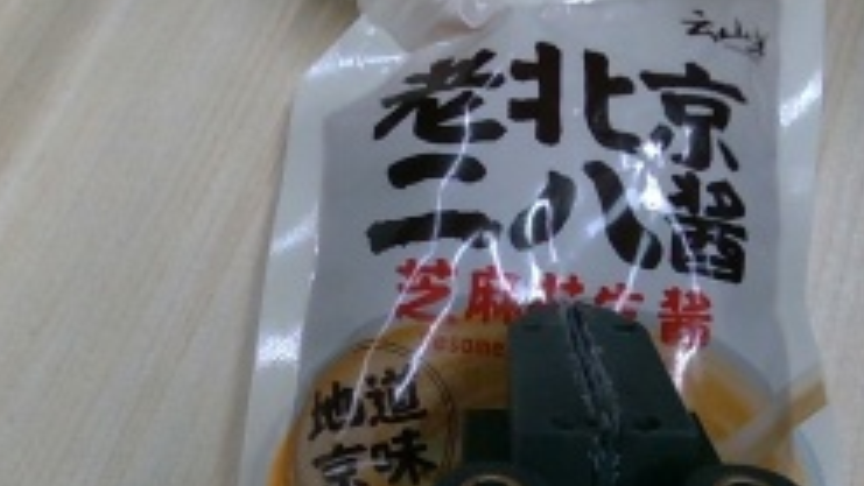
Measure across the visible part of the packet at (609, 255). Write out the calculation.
Physical size ≈ 9.2 cm
Edge pixels: (271, 255), (806, 255)
Size in the image = 806 - 271 = 535 px
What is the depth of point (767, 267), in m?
0.120
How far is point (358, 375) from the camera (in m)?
0.101
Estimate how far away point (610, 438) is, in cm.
7.3
